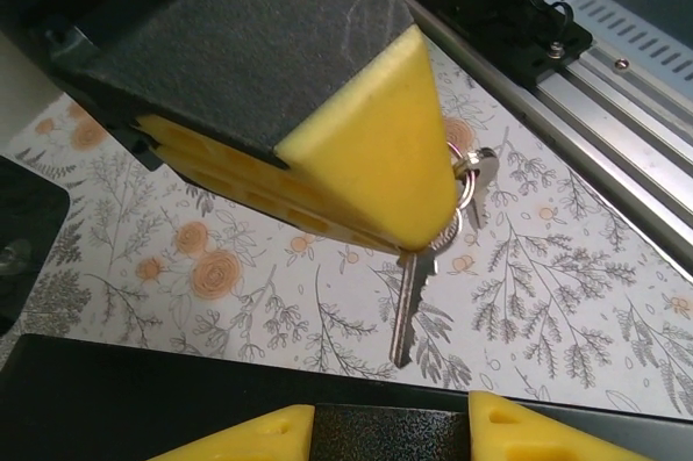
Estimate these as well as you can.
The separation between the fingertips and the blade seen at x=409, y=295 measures 3 centimetres.
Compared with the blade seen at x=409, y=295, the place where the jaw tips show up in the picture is lower.
